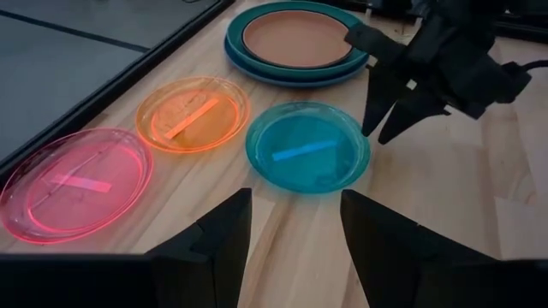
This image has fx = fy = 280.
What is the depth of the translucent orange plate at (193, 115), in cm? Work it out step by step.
Actual size ~ 16.2 cm
Edges: (136, 122), (249, 108)
Apparent size = sqrt((249 - 136)**2 + (122 - 108)**2) = 114 px
Depth = focal length * actual size / apparent size = 280 * 16.2 / 114 = 39.8 cm
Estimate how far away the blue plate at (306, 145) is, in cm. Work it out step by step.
Actual size ~ 16.2 cm
Edges: (246, 147), (369, 147)
Apparent size = 369 - 246 = 123 px
Depth = focal length * actual size / apparent size = 280 * 16.2 / 123 = 36.9 cm
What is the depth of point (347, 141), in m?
0.37
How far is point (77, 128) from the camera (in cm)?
37.8
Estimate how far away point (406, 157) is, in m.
0.36
